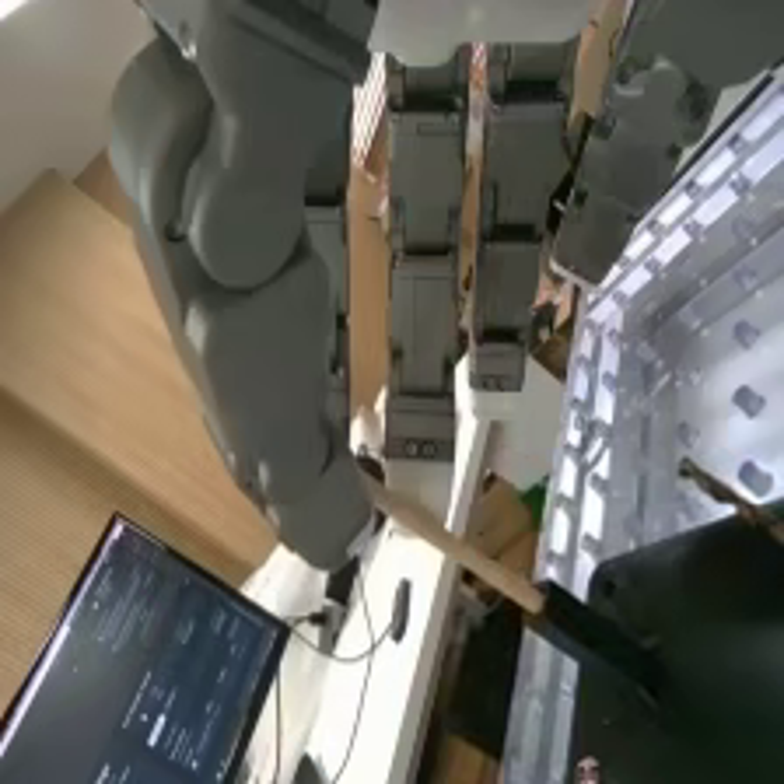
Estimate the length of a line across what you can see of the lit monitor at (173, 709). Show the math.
True size: about 31.9 cm
Edges: (47, 641), (244, 748)
Apparent size = sqrt((244 - 47)^2 + (748 - 641)^2) = 224 px
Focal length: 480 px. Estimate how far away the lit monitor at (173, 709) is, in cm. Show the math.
Distance = focal length * true size / apparent size = 480 * 31.9 / 224 = 68.4 cm
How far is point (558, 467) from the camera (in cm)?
27.0
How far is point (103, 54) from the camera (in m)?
2.454
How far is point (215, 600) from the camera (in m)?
0.770
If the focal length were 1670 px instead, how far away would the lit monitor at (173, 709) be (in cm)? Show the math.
Distance = focal length * true size / apparent size = 1670 * 31.9 / 224 = 237.8 cm
